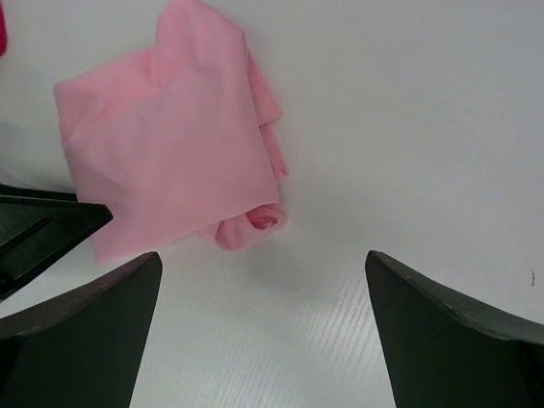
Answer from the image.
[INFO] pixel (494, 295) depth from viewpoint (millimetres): 311
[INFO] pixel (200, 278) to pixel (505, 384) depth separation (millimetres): 258
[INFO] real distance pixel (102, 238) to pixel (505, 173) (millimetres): 347
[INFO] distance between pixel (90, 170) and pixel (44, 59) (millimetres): 142
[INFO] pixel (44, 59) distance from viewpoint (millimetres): 363
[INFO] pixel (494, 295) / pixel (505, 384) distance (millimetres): 290
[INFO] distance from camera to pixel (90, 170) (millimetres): 311
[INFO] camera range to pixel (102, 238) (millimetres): 311
